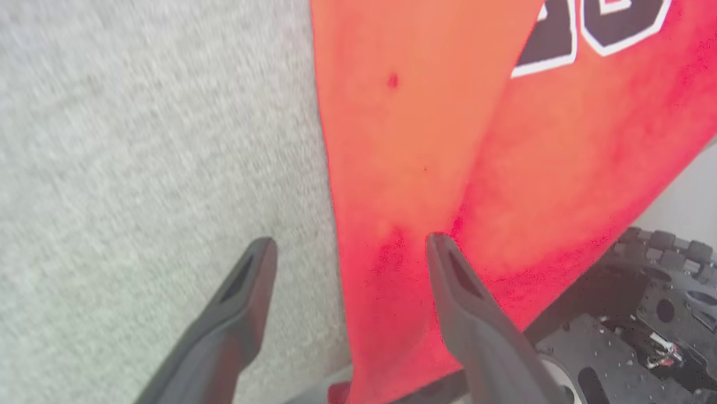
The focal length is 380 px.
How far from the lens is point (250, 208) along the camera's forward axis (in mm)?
126

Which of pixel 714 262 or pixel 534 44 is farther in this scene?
pixel 714 262

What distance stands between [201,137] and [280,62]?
0.04 m

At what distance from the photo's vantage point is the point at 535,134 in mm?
151

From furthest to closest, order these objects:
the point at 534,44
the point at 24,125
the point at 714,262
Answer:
1. the point at 714,262
2. the point at 534,44
3. the point at 24,125

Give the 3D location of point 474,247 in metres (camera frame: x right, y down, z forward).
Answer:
(0.045, 0.018, 0.148)

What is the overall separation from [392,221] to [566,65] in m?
0.10

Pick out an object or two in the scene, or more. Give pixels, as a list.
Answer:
- garment (418,107)
- knobby wheel (692,262)

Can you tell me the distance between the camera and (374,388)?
145 mm

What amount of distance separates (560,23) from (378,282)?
124mm

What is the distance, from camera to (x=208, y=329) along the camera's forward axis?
73mm

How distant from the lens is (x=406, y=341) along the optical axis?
0.14 metres

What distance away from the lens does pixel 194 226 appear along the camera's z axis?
0.12 metres

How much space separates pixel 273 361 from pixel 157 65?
0.11m

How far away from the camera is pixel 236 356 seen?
0.08 meters

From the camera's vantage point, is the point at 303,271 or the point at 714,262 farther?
the point at 714,262

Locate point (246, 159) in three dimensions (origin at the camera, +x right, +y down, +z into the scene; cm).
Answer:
(-3.6, -1.4, 12.5)

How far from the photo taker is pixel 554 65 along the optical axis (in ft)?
0.49
